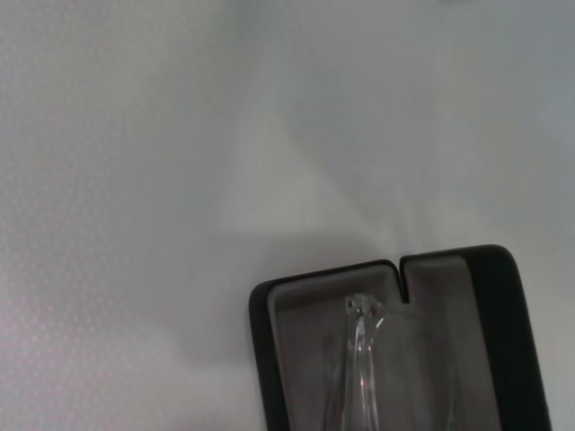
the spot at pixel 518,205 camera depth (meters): 0.273
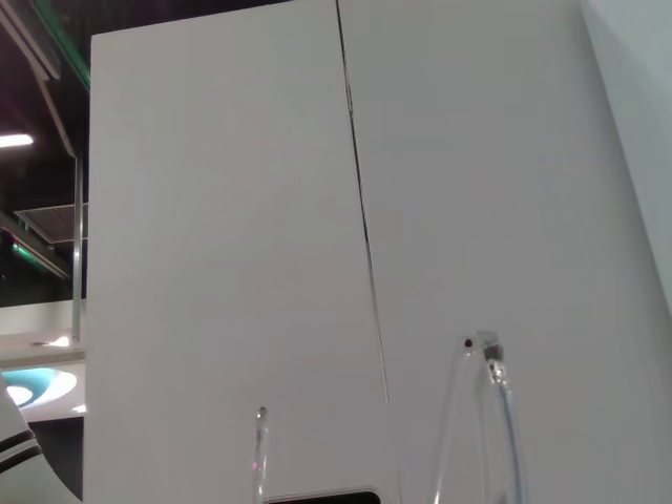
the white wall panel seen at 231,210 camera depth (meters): 0.865
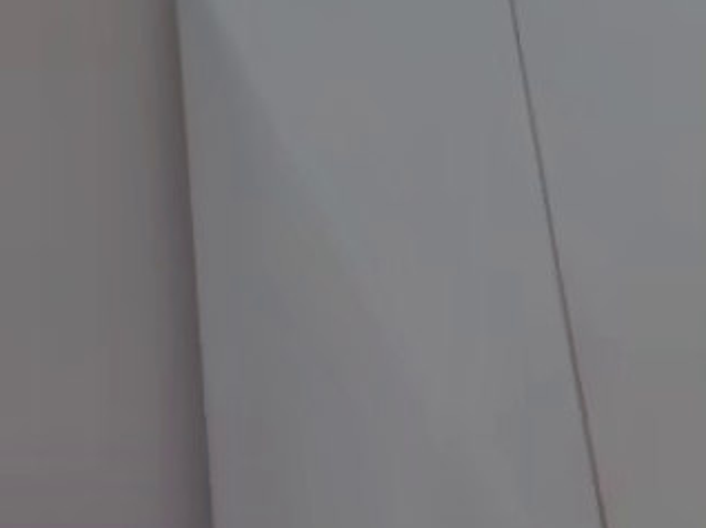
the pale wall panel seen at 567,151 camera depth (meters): 0.708
